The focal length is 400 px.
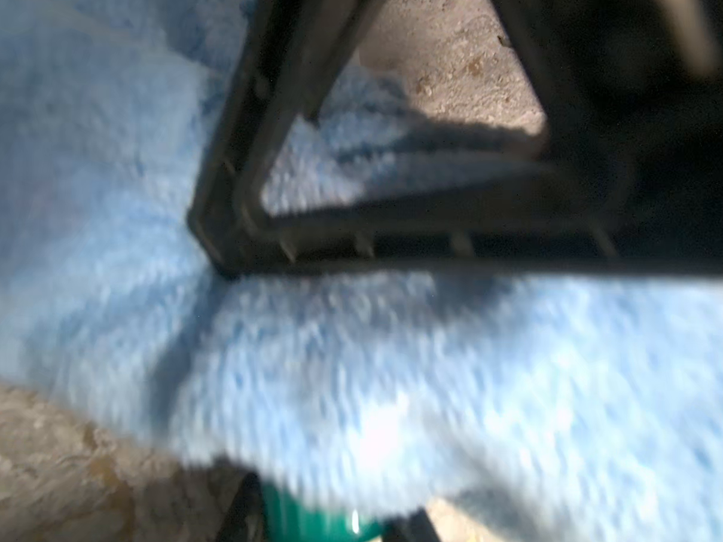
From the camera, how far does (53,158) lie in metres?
0.070

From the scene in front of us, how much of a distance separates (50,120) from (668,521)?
4.54 inches

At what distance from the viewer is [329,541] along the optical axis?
74 millimetres

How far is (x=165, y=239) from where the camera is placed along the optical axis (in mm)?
73

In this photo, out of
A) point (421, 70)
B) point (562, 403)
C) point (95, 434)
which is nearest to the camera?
point (562, 403)

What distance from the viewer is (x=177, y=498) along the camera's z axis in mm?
91

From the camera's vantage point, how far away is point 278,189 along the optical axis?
7.6cm

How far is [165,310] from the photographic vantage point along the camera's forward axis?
0.071m

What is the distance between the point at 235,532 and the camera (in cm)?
7.4

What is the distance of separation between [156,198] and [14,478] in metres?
0.065

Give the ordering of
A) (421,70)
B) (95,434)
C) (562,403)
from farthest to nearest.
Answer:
(421,70)
(95,434)
(562,403)

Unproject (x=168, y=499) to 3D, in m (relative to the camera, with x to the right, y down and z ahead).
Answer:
(-0.045, 0.050, 0.090)

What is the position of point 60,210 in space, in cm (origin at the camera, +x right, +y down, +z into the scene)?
(-5.3, -1.0, 6.7)

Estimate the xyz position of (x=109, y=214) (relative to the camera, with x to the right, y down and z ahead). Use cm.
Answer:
(-4.5, -0.9, 6.9)

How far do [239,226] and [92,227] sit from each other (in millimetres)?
25

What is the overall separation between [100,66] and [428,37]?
0.110m

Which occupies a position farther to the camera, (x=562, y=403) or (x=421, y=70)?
(x=421, y=70)

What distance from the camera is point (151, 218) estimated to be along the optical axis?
72 millimetres

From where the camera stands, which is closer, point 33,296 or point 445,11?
point 33,296

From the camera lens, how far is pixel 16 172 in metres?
0.068

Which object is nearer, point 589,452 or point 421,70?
point 589,452

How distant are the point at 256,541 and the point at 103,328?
0.050 meters
